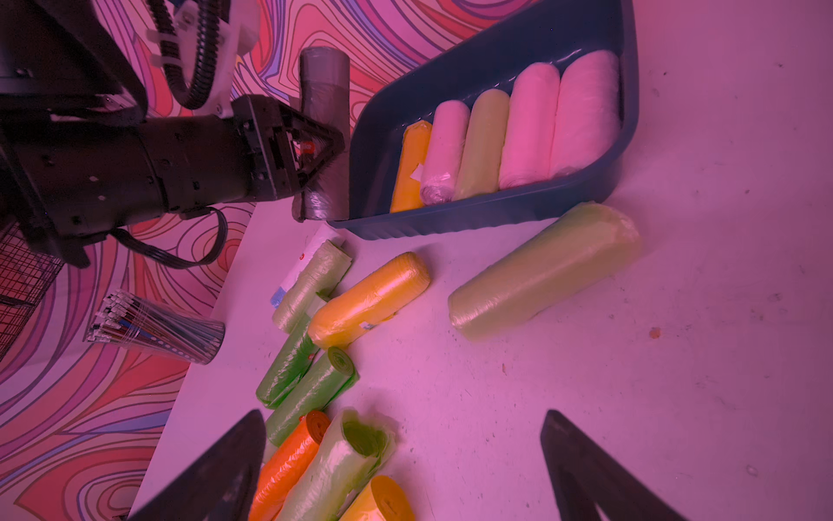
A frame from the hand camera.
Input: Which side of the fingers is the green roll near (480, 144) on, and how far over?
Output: Right 3.3 inches.
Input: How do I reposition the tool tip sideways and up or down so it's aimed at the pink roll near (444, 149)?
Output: Right 1.9 inches / up 1.7 inches.
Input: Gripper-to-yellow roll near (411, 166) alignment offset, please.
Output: Right 0.3 inches / up 0.7 inches.
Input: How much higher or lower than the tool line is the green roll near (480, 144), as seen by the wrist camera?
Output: Up 2.0 inches.
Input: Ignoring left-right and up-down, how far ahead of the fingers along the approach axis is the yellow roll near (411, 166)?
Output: Approx. 13.3 inches.
